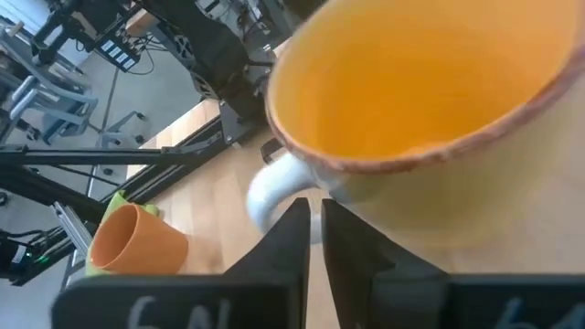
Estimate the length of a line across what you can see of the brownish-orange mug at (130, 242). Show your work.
True size ≈ 12.2 cm
Edge pixels: (100, 227), (179, 267)
Size in pixels = √((179 − 100)² + (267 − 227)²) = 89 px
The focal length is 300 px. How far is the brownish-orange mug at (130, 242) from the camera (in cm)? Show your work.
Distance = focal length × true size / size in pixels = 300 × 12.2 / 89 = 41.1 cm
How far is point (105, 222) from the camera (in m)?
0.416
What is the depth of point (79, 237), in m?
0.518
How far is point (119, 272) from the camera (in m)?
0.373
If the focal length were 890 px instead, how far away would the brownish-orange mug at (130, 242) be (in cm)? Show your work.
Distance = focal length × true size / size in pixels = 890 × 12.2 / 89 = 122.0 cm
